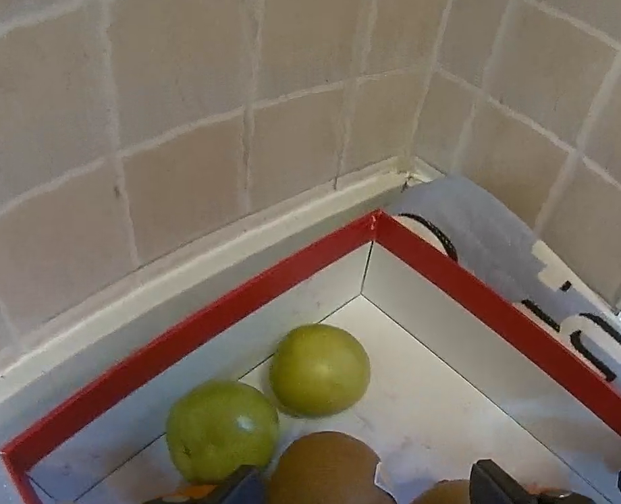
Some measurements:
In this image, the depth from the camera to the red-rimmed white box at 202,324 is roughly 0.21 meters.
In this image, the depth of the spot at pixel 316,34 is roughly 0.25 meters.
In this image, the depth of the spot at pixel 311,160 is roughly 0.31 meters.
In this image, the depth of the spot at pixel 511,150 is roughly 0.31 meters.
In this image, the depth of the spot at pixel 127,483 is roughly 0.21 meters.
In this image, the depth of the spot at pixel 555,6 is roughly 0.24 meters.
